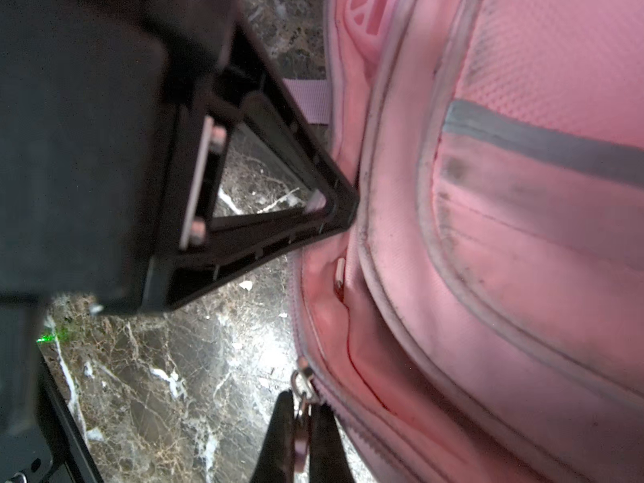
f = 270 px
**I want to know how far the bag seen at <521, 250> is from the camera.**
Maybe 9.0 centimeters.

**How far away from the viewer does the point at <570, 122> sit?**
It's 8.8 centimeters away.

**Okay, the point at <283, 31> versus the point at <370, 91>: which one's closer to the camera?**
The point at <370, 91> is closer to the camera.

**The point at <441, 207> or the point at <175, 457>, farther from camera?**
I'd go with the point at <175, 457>.

